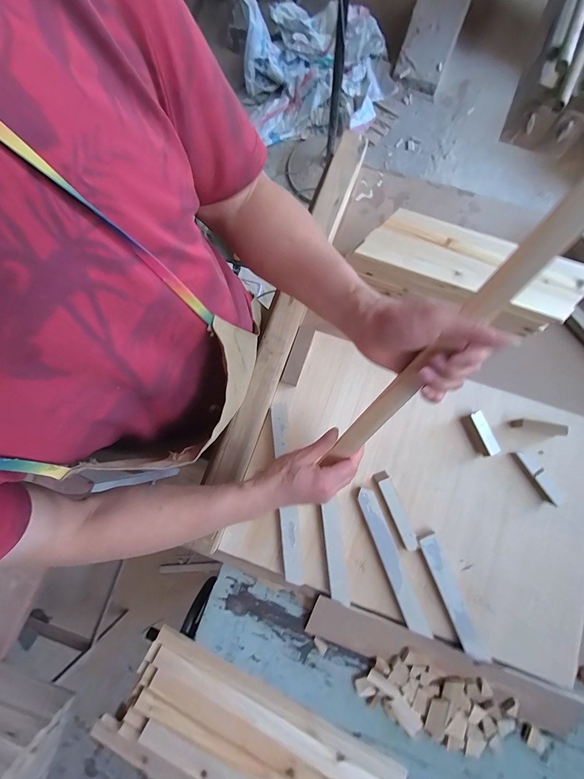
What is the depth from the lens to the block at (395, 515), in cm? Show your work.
Edges: (378, 472), (415, 551)
Physical size parallel to the image plane ≈ 14.4 cm
Size in the image = √((415 − 378)² + (551 − 472)²) = 87 px
Focal length ≈ 320 px
Depth = focal length × physical size / size in the image = 320 × 14.4 / 87 = 53.0 cm
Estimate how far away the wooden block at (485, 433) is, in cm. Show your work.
Edges: (474, 411), (495, 455)
Physical size parallel to the image plane ≈ 8.4 cm
Size in the image = √((495 − 474)² + (455 − 411)²) = 49 px
Depth = focal length × physical size / size in the image = 320 × 8.4 / 49 = 54.9 cm
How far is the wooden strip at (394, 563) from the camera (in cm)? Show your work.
Edges: (360, 487), (422, 635)
Physical size parallel to the image plane ≈ 26.0 cm
Size in the image = √((422 − 360)² + (635 − 487)²) = 160 px
Depth = focal length × physical size / size in the image = 320 × 26.0 / 160 = 52.0 cm
